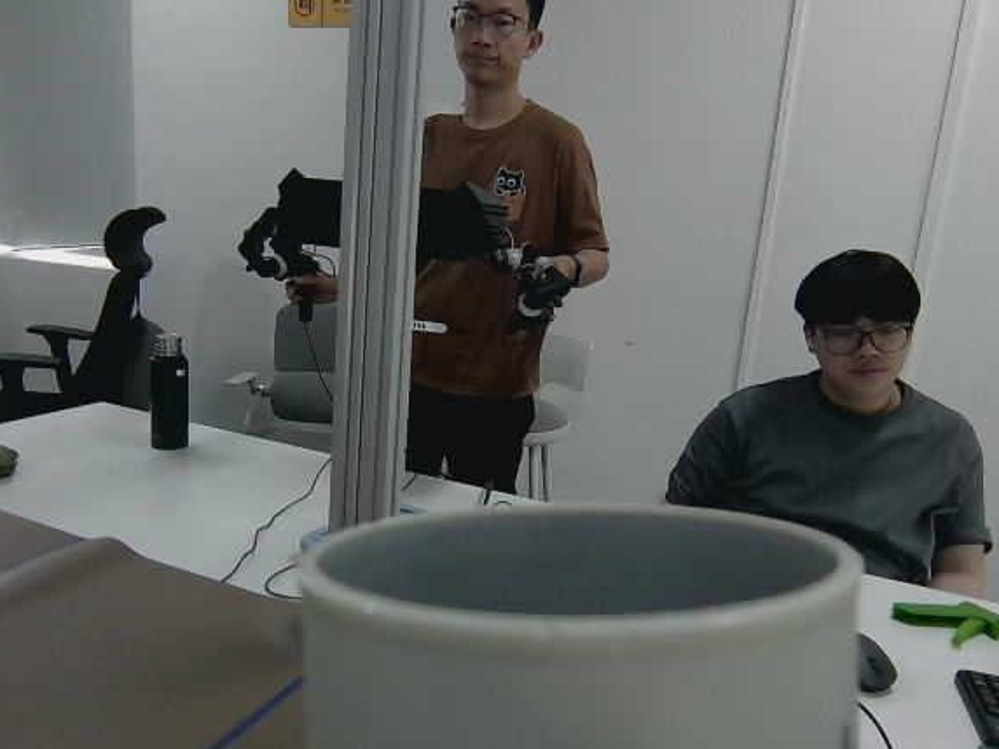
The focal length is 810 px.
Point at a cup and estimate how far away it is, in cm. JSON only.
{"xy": [612, 657], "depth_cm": 10.4}
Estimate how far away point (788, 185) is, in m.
2.339
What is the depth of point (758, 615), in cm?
11.1
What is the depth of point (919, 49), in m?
2.146
